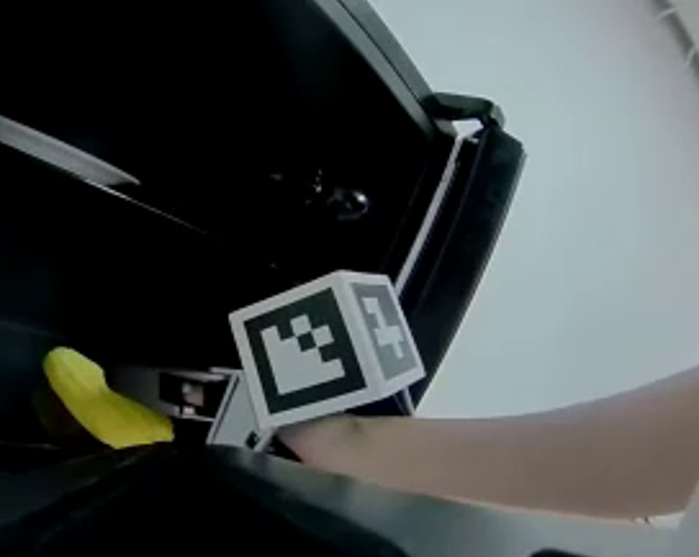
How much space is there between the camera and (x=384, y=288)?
233 millimetres

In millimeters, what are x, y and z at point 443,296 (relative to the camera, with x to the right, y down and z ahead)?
(75, 14, 332)

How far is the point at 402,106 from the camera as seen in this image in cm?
28.4

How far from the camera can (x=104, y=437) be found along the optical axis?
26.1 centimetres

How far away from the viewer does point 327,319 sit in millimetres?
191

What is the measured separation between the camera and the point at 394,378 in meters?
0.199

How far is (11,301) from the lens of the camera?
339 millimetres

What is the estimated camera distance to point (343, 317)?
7.51 inches

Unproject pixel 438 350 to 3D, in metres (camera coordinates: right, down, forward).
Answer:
(0.073, 0.058, 0.339)

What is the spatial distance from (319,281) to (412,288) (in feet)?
0.504

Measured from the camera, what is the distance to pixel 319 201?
0.330m

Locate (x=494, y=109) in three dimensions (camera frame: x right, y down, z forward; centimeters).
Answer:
(12.4, -13.2, 32.0)

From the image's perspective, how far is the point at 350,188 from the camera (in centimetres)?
33.6
